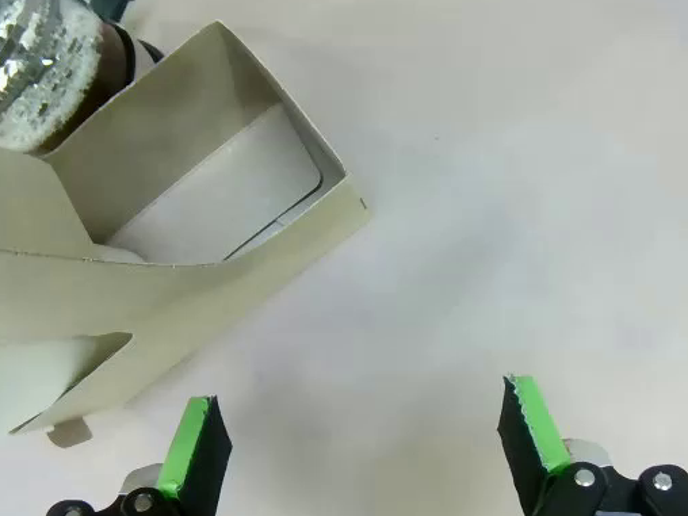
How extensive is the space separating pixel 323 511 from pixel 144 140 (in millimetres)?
213

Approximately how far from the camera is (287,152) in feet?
0.853

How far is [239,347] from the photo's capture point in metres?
0.255

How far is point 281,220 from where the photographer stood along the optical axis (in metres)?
0.257

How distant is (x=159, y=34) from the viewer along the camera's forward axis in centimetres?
28.5

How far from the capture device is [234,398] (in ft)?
0.827

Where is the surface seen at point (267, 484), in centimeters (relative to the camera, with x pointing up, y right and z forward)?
(-12.2, -4.2, 24.4)

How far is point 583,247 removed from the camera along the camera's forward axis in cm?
23.0

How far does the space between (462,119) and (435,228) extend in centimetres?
6.0

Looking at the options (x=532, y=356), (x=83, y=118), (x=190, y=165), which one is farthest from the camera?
(x=190, y=165)

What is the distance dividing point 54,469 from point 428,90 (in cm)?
33.3

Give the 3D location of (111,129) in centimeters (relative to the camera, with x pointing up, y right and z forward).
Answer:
(6.1, -11.0, 20.9)

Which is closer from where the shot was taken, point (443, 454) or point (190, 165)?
point (443, 454)

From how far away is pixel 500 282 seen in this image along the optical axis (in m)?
0.235

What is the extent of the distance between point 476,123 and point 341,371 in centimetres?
14.6

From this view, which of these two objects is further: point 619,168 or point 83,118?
point 619,168

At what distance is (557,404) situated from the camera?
0.735ft

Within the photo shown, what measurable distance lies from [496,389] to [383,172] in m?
0.124

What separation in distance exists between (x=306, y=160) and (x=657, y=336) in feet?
0.686

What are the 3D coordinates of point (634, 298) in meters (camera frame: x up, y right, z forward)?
(-0.020, 0.150, 0.222)

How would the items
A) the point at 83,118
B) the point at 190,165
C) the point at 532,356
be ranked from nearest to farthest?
the point at 83,118
the point at 532,356
the point at 190,165

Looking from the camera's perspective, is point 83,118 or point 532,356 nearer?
point 83,118

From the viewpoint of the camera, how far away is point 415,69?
25.3 centimetres
